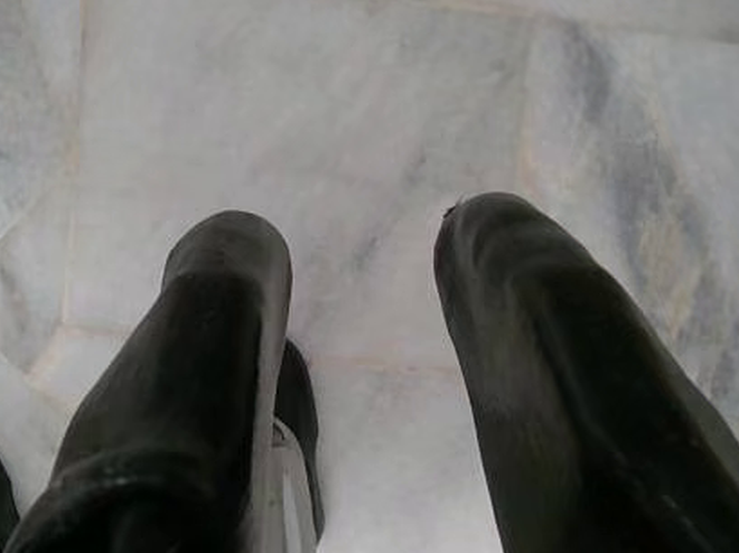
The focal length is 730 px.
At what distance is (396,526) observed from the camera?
2.090ft

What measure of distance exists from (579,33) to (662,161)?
13.1 centimetres

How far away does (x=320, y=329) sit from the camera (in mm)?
626

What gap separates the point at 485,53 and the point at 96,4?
0.34 meters

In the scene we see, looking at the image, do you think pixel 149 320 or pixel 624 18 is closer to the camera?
pixel 149 320

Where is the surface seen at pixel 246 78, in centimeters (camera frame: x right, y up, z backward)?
(-10.6, 17.0, -61.9)

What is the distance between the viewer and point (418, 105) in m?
0.63

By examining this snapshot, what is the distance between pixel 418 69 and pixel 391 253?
6.26 inches

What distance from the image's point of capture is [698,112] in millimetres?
645

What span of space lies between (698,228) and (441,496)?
0.32m

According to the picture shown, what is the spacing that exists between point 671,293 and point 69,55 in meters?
0.56

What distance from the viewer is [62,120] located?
61.0cm

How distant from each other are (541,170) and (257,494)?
58.7 centimetres

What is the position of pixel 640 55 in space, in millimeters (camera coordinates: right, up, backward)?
(230, 188, -641)

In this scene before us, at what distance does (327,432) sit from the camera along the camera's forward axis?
0.63 m

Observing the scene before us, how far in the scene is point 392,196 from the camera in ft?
2.06

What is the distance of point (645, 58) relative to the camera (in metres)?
0.64

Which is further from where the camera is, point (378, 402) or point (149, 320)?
point (378, 402)

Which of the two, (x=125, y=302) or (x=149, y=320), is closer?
(x=149, y=320)

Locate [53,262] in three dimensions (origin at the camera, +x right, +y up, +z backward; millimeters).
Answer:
(-277, 12, -611)

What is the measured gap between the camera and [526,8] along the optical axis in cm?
63.3
